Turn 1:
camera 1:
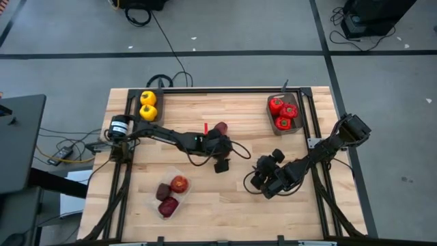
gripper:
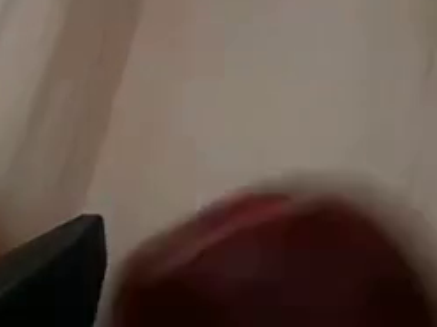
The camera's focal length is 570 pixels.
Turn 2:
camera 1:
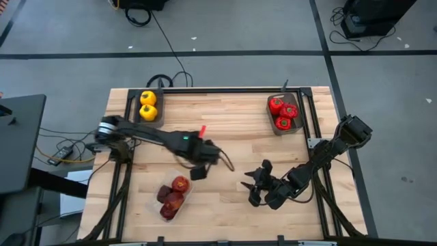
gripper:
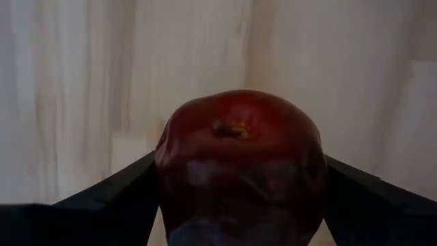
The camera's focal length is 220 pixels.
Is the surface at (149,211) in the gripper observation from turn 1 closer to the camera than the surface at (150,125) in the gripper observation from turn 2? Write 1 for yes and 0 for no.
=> 1
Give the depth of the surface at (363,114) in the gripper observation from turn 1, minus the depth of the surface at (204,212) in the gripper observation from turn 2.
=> 3.8 inches
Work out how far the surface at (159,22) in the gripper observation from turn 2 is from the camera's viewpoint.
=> 8.2 inches
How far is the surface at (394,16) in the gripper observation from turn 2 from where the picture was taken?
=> 7.0 inches
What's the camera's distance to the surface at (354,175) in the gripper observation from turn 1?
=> 6.8 inches
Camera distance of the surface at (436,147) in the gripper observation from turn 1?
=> 6.7 inches
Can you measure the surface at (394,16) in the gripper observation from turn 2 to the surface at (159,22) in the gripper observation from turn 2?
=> 8.0 inches
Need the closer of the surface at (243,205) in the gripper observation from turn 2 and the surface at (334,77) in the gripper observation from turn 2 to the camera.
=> the surface at (243,205) in the gripper observation from turn 2
